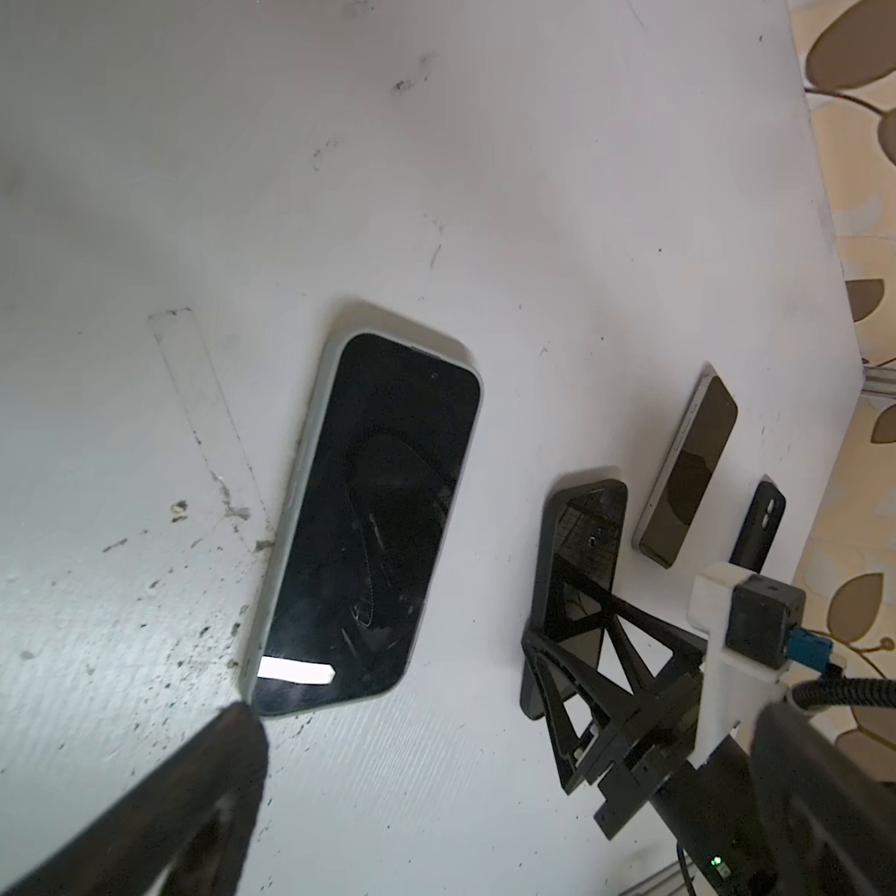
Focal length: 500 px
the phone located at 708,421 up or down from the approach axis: down
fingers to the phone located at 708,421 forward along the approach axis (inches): 12.3
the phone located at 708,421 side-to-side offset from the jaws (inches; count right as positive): +6.6
